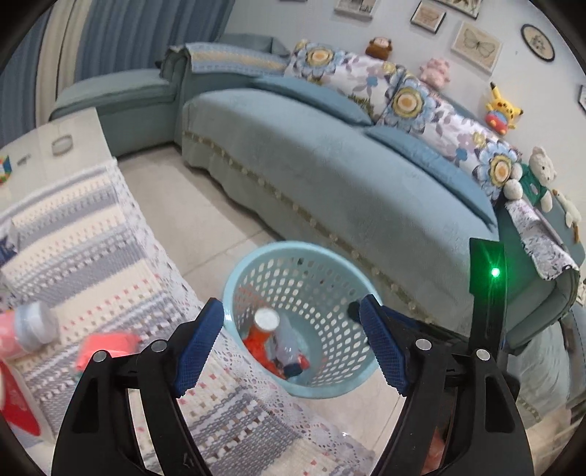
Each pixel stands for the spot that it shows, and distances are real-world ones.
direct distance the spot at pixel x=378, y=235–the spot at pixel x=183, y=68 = 46.9 inches
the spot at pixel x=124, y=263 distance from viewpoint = 8.0 inches
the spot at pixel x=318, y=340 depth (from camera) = 19.6 inches
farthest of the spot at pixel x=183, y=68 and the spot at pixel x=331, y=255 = The spot at pixel x=183, y=68
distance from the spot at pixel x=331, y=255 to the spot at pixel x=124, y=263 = 13.4 inches
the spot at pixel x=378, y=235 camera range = 23.2 inches
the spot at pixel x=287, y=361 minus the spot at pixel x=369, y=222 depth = -6.1 inches
